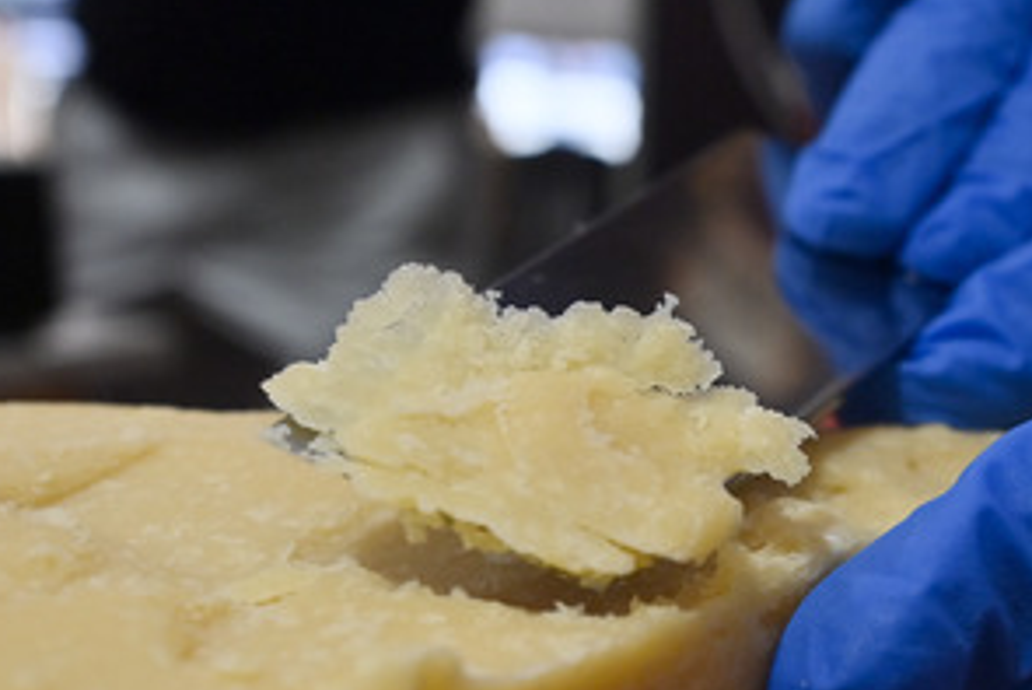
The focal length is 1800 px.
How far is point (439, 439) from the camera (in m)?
0.214
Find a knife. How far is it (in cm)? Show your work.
Location: (736, 281)
Edge pixels: (578, 229), (914, 337)
Size in pixels = √((914 - 578)² + (337 - 229)²) = 353 px
True size ≈ 5.7 cm
Distance from the camera = focal length · true size / size in pixels = 1800 · 5.7 / 353 = 29.1 cm
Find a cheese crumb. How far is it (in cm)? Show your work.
Location: (536, 429)
Edge pixels: (278, 373), (795, 478)
Size in pixels = √((795 - 278)² + (478 - 373)²) = 528 px
True size ≈ 6.5 cm
Distance from the camera = focal length · true size / size in pixels = 1800 · 6.5 / 528 = 22.2 cm
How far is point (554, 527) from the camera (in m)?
0.210
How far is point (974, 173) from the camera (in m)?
0.307
